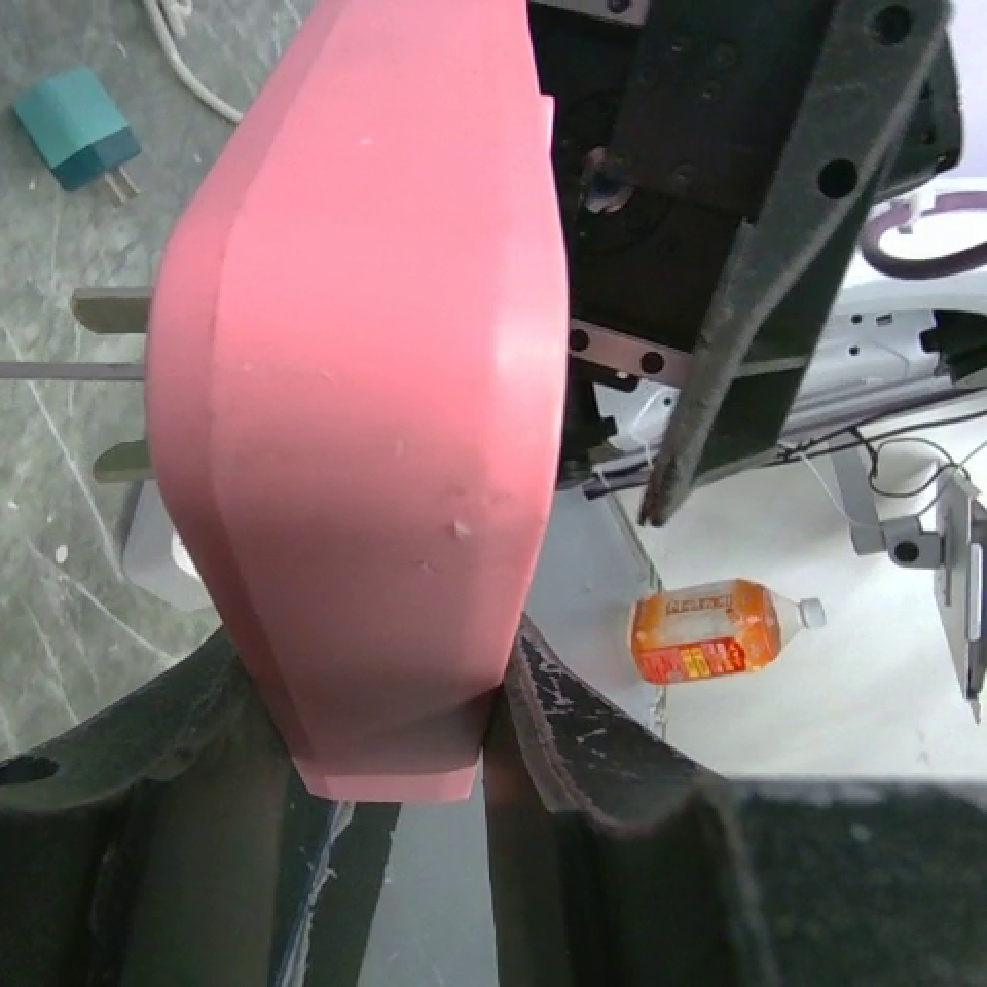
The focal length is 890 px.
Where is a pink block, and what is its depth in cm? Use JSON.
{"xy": [356, 327], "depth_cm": 7.6}
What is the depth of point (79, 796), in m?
0.07
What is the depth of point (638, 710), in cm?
96.3
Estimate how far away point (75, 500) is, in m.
0.38
